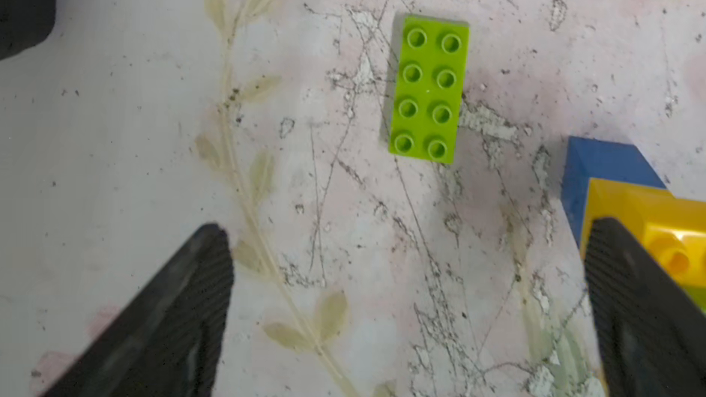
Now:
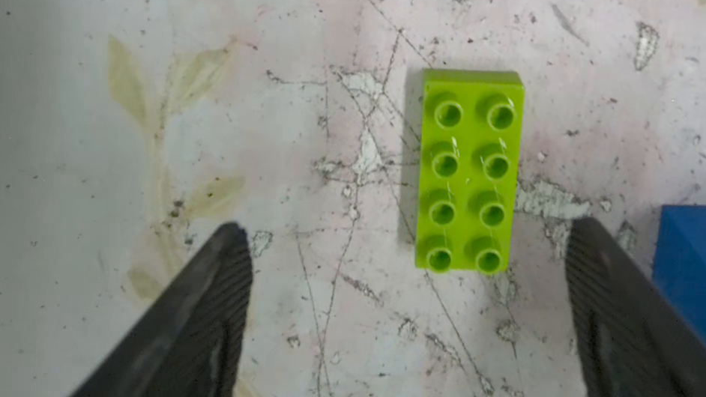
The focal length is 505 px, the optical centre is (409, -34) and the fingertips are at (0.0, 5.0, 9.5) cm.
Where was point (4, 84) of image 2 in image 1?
out of view
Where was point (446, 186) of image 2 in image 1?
[412, 91]
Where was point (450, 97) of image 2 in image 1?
[418, 27]
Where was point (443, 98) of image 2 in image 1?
[414, 27]
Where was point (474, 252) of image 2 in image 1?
[427, 143]
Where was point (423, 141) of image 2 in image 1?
[400, 63]
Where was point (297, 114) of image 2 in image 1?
[320, 36]
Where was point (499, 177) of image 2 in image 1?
[447, 87]
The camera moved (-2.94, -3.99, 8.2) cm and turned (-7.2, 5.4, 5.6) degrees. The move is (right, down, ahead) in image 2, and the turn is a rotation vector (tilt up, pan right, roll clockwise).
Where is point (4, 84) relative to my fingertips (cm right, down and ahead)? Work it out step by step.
In image 1: out of view, so can't triangulate
Depth ≈ 16.5 cm
Right of the camera ≈ -13.2 cm
Down from the camera ≈ 3.6 cm
From the fingertips = (right, down, depth) - fingertips = (-13.2, 3.6, 16.5) - (0.0, 5.0, 9.5) = (-13.2, -1.4, 7.0) cm
Is that point where the fingertips would close? no
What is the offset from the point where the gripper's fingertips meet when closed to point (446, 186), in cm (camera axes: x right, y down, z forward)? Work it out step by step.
In image 1: (412, 91)
Lens distortion: small
With the camera's turn undone = (412, 91) rotated by (7.2, -5.4, -5.6) degrees = (374, 27)
Shift in y = 27 - 186 = -159 px
Pixels from centre = 27 - (-34) = 61 px
Depth = (focal length · move down - pixels from centre · move ahead) / shift = (505 · (-3.99) - 61 · 8.2) / (-159) = (-2014.95 - 500.2) / (-159) = -2515.15 / (-159) = 15.8 cm
Right of the camera ≈ 1.2 cm
Down from the camera ≈ 6.5 cm
From the fingertips = (right, down, depth) - fingertips = (1.2, 6.5, 15.8) - (0.0, 5.0, 9.5) = (1.2, 1.5, 6.3) cm
Is that point where the fingertips would close? no
